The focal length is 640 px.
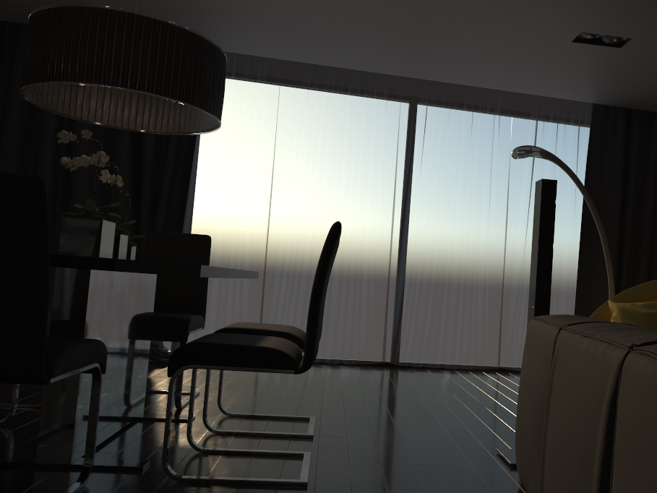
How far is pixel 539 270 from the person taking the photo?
2.76 metres

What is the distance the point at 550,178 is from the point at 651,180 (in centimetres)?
93

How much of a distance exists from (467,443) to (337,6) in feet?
9.20

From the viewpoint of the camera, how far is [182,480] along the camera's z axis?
2310 mm

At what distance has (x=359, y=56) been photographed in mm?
4976

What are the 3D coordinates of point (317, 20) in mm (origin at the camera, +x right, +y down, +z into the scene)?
(-69, -1542, 4388)

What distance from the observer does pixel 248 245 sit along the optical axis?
5.65 m

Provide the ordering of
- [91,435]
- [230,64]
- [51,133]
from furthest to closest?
[230,64] → [51,133] → [91,435]

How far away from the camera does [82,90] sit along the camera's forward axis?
2.68 metres

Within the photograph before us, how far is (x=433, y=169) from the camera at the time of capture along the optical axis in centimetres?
586

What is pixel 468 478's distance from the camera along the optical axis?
246 centimetres

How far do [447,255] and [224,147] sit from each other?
7.17 feet

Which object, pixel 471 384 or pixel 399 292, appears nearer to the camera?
pixel 471 384

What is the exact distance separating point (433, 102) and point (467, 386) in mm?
2631

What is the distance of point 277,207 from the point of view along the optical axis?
5.67 meters

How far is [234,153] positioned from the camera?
18.6 feet

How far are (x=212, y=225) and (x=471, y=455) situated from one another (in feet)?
11.2

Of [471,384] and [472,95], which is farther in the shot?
[472,95]

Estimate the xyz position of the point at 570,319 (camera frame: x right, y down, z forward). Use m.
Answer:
(0.80, 0.24, 2.02)

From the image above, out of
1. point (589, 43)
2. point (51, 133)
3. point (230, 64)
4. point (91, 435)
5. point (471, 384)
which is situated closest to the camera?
point (91, 435)

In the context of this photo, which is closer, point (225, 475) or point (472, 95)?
point (225, 475)

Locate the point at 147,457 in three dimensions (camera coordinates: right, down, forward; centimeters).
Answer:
(-70, 82, 260)

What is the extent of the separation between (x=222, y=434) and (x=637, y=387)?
7.59ft
